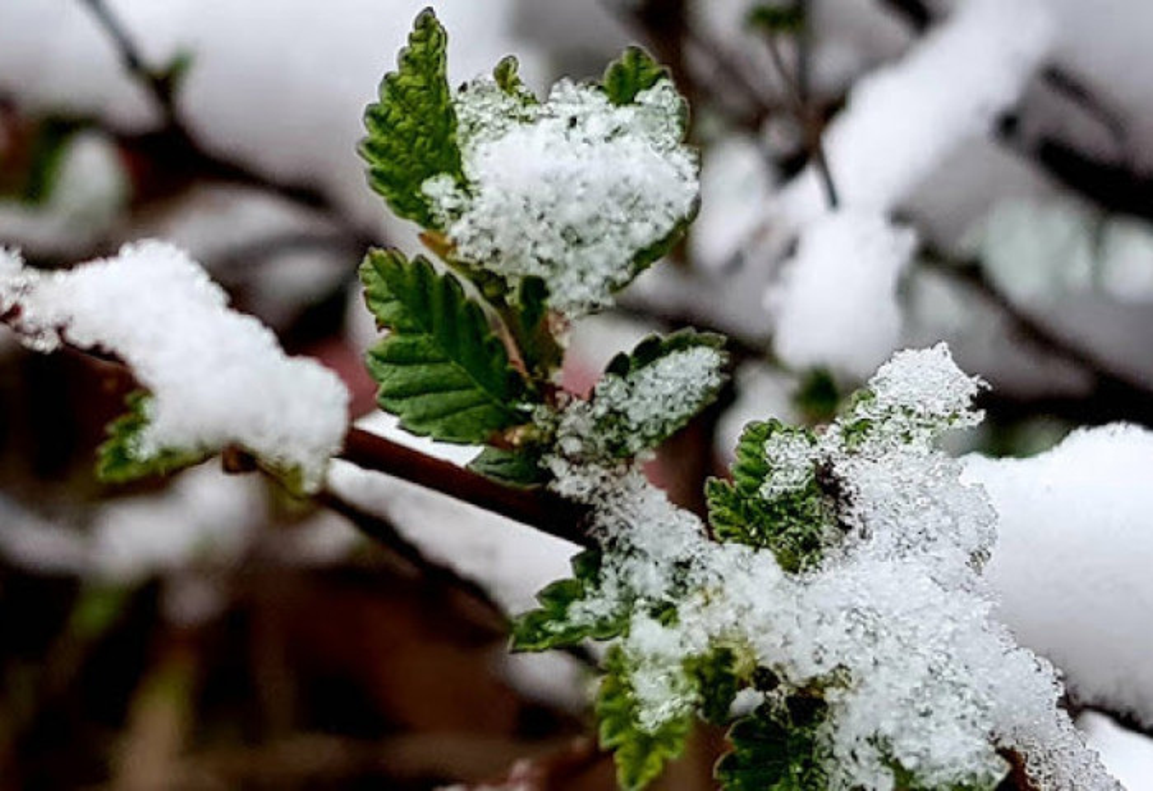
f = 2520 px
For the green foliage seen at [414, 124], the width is 7 millimetres.
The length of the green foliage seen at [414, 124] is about 17 millimetres.
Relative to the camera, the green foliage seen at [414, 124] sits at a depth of 205 millimetres.
